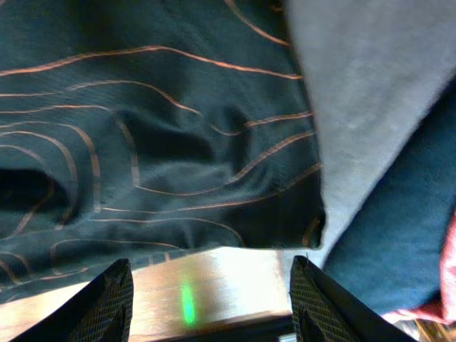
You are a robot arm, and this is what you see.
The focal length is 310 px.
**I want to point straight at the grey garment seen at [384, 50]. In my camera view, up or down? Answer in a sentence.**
To line up on the grey garment seen at [384, 50], the camera view shows the gripper should go up.

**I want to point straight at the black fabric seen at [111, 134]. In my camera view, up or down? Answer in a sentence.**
To line up on the black fabric seen at [111, 134], the camera view shows the gripper should go up.

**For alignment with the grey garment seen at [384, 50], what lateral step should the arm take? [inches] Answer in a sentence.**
Relative to the jaws, the side-to-side position of the grey garment seen at [384, 50] is 2.2 inches to the right.

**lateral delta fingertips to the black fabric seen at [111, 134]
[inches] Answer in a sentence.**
For the fingers to line up with the black fabric seen at [111, 134], the hand should shift 1.4 inches to the left.

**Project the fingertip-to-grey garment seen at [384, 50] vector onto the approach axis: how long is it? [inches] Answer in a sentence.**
Along the gripper's pointing direction, the grey garment seen at [384, 50] lies ahead of the fingertips by 1.2 inches.

